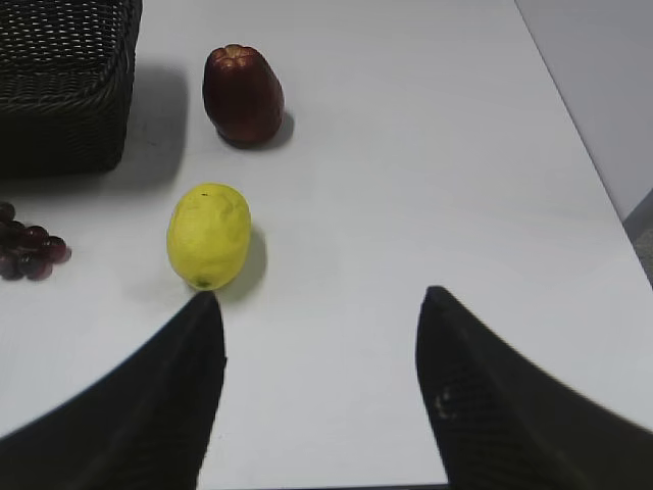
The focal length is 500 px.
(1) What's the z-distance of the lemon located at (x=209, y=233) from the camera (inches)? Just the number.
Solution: 12.1
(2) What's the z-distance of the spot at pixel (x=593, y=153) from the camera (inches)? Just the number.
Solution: 16.7
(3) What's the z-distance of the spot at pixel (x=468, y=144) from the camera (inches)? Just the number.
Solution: 16.8
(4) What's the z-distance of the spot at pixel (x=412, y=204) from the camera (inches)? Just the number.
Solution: 15.3
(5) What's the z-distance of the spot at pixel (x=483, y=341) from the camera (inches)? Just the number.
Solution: 3.6
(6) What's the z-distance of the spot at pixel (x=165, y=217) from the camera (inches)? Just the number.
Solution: 15.0
